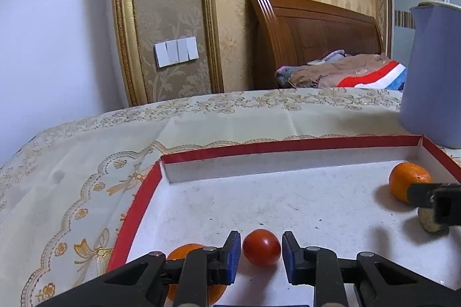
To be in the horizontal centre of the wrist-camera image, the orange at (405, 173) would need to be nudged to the left.
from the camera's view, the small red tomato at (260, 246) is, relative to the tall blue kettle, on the left.
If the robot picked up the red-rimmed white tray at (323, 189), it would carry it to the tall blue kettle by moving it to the right in the frame.
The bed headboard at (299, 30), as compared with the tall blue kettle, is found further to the left in the image.
